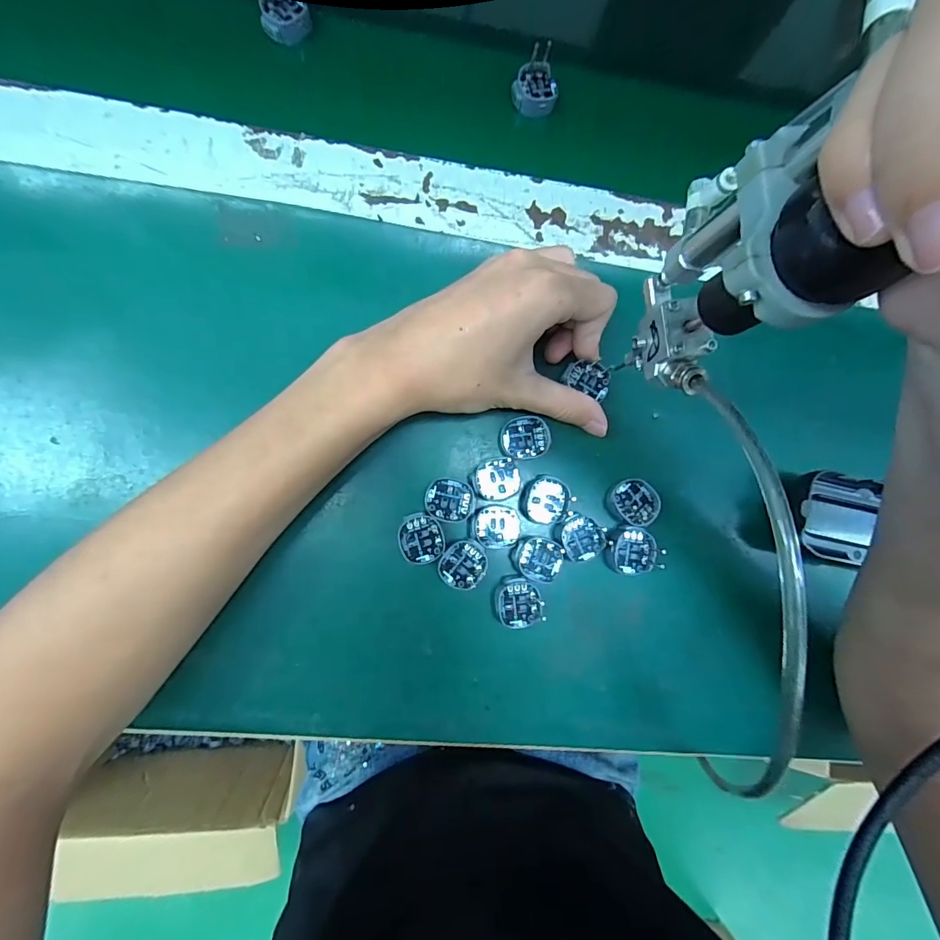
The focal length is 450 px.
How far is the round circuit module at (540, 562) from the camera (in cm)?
25.8
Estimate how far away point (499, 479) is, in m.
0.257
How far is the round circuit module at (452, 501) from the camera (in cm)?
25.4
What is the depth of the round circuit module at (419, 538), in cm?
25.1
